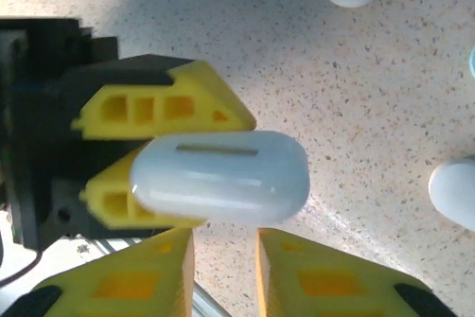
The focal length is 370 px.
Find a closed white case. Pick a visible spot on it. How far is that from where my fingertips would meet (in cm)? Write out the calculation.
Where the fingertips would meet: pixel (224, 246), depth ≈ 9.3 cm
Closed white case: pixel (222, 176), depth ≈ 11.3 cm
Forward = object depth − fingertip depth = 11.3 − 9.3 = 2.0 cm
Right of the fingertips ≈ 0.0 cm
Down from the fingertips ≈ -1.4 cm
Distance = √(forward² + right² + down²) = √(2.0² + 0.0² + (-1.4)²) = 2.4 cm
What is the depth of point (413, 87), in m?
0.264
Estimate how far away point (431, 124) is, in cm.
26.1
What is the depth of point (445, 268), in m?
0.264
